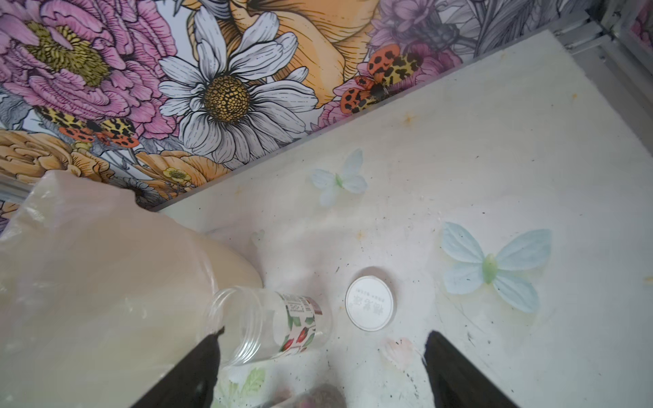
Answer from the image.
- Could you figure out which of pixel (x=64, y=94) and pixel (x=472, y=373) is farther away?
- pixel (x=64, y=94)
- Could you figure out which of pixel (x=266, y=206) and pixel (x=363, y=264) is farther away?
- pixel (x=266, y=206)
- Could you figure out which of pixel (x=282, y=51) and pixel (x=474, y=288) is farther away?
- pixel (x=282, y=51)
